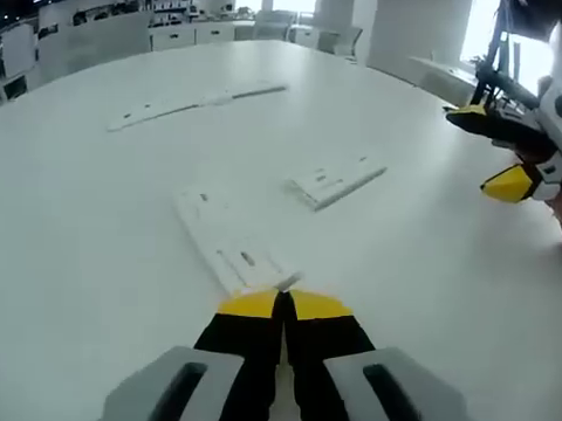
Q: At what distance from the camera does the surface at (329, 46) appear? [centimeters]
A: Around 286.5 cm.
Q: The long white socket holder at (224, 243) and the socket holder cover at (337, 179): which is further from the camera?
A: The socket holder cover.
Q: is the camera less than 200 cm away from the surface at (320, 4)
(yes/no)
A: No.
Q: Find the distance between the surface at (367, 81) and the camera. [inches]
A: Around 22.2 in.
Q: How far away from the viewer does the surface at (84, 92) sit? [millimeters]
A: Around 406 mm.
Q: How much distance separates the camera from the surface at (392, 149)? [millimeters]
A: Around 295 mm.
